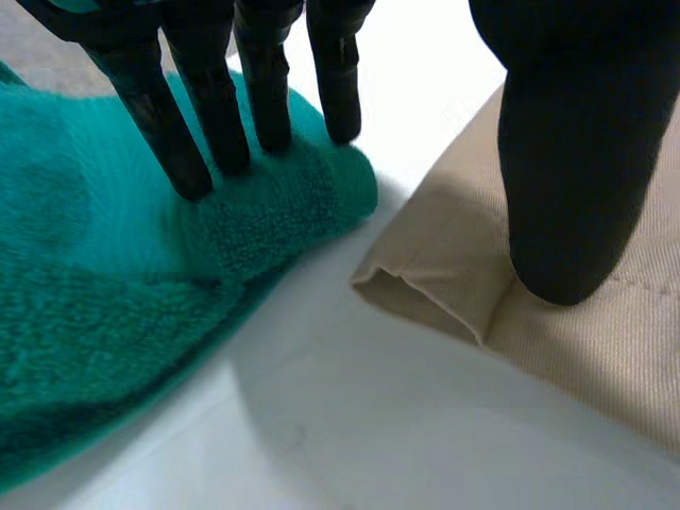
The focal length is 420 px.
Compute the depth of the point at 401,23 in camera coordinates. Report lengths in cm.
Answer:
32.2 centimetres
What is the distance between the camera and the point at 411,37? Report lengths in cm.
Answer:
29.9 centimetres
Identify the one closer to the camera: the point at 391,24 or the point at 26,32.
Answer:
the point at 391,24
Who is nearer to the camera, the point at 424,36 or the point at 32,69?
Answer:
the point at 424,36
